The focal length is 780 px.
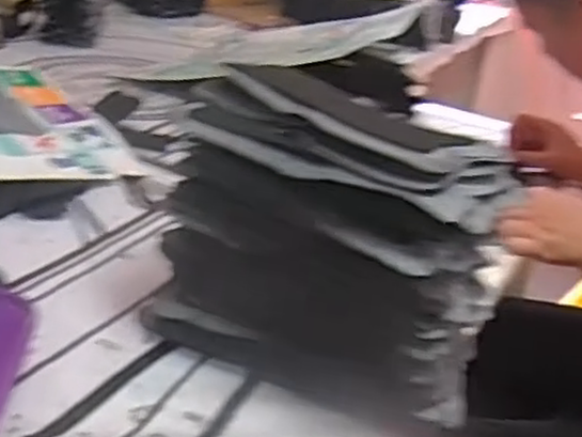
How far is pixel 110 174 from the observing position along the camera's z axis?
3.017 ft

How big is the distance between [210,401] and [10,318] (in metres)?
0.158

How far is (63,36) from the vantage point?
59.64 inches

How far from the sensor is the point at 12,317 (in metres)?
0.550

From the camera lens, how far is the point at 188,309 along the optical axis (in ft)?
2.064

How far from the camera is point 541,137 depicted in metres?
1.110

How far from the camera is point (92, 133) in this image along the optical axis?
3.290ft

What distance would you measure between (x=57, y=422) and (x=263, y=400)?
0.153m

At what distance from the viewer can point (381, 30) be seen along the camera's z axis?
4.087ft

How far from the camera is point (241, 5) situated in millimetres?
2144

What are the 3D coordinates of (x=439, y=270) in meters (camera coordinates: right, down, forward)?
(0.086, 0.030, 0.505)

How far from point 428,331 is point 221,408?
0.159 metres

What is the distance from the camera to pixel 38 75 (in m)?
1.184

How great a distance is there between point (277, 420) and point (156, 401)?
3.42 inches

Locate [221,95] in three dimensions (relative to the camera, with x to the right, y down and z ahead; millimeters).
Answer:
(-56, -96, 601)

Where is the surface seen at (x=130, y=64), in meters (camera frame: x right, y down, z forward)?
(-0.312, -0.296, 1.456)
